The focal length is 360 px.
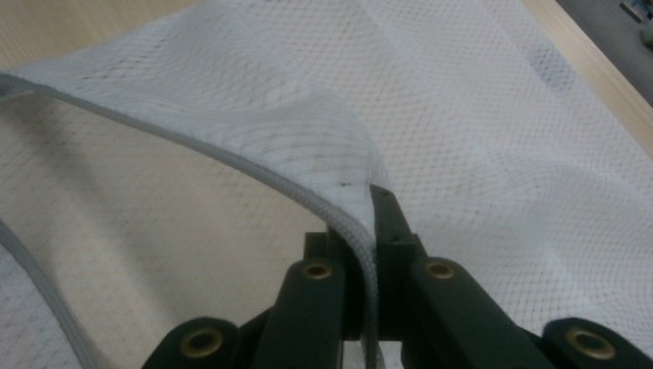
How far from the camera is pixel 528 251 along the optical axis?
0.237 m

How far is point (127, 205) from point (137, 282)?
0.041 meters

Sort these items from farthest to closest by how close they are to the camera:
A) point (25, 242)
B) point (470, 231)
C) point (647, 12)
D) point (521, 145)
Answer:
point (647, 12) → point (521, 145) → point (470, 231) → point (25, 242)

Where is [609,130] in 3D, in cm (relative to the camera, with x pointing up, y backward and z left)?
(4.6, -30.5, -24.1)

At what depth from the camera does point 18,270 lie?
6.54 inches

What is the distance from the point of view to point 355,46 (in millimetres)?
262

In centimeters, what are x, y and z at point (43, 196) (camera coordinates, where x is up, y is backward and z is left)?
(-0.6, -17.7, 14.2)

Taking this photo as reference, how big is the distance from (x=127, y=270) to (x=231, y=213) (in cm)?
5.8

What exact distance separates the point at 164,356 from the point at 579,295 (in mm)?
273

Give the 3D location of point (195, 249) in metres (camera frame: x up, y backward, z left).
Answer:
(-0.034, -0.188, 0.069)

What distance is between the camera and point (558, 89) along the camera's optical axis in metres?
0.310

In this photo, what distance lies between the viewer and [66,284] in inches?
6.67

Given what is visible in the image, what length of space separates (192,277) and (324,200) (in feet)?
0.411

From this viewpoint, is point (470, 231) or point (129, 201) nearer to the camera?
point (129, 201)

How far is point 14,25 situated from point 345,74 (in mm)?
199

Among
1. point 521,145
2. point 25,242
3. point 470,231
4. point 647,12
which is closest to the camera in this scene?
point 25,242

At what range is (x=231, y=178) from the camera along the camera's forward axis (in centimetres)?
20.7

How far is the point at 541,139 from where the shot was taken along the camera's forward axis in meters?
0.285

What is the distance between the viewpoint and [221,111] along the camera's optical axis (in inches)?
7.49

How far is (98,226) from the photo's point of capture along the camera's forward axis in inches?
7.08

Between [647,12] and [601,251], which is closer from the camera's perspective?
[601,251]

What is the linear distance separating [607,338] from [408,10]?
291 millimetres

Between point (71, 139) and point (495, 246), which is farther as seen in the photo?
point (495, 246)
